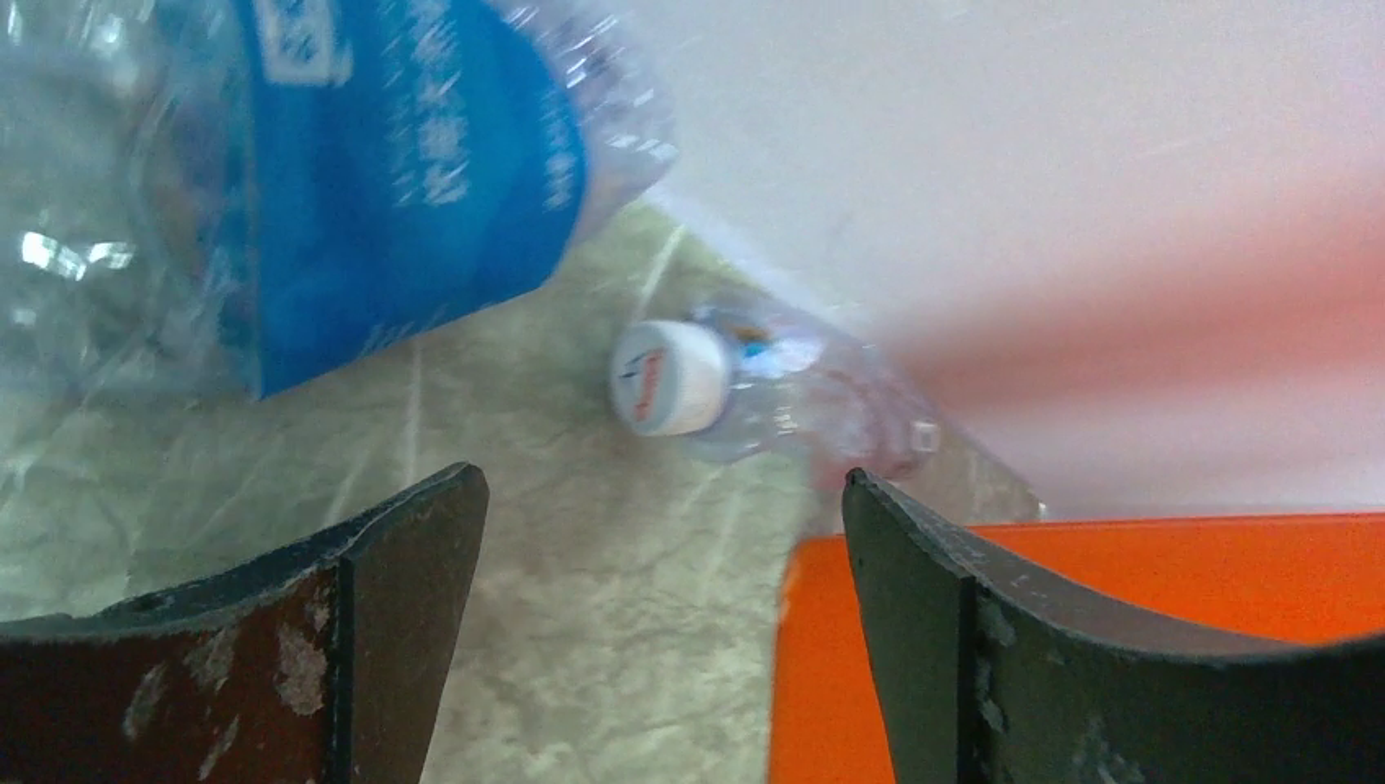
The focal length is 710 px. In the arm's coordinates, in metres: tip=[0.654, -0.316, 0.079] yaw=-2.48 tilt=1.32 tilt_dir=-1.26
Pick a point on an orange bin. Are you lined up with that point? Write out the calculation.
Orange bin: pixel (1276, 579)
Going straight down, the gripper lands at: (506, 494)
Offset right in the image ≈ 0.132 m
Offset up in the image ≈ -0.019 m
Image right, in the arm's axes = (cos(yaw), sin(yaw)) = (cos(-2.48), sin(-2.48)) = (-0.789, -0.614)
Image up, in the arm's axes = (-sin(yaw), cos(yaw)) = (0.614, -0.789)
Move = offset right · image right + offset up · image up = 0.132 · (-0.789, -0.614) + (-0.019) · (0.614, -0.789) = (-0.116, -0.066) m
New position = tip + move = (0.654, -0.316) + (-0.116, -0.066) = (0.538, -0.382) m
Distance to move = √((-0.116)² + (-0.066)²) = 0.133 m
Lined up (within 0.02 m)? 0.133 ≥ 0.02, so no
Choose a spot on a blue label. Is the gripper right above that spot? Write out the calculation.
Blue label: pixel (415, 162)
Going straight down, the gripper lands at: (506, 494)
Offset right in the image ≈ -0.059 m
Offset up in the image ≈ 0.048 m
Image right, in the arm's axes = (cos(yaw), sin(yaw)) = (cos(-2.48), sin(-2.48)) = (-0.789, -0.614)
Image up, in the arm's axes = (-sin(yaw), cos(yaw)) = (0.614, -0.789)
Move = offset right · image right + offset up · image up = -0.059 · (-0.789, -0.614) + 0.048 · (0.614, -0.789) = (0.076, -0.002) m
New position = tip + move = (0.654, -0.316) + (0.076, -0.002) = (0.730, -0.318) m
Distance to move = √(0.076² + (-0.002)²) = 0.076 m
Lined up (within 0.02 m)? 0.076 ≥ 0.02, so no
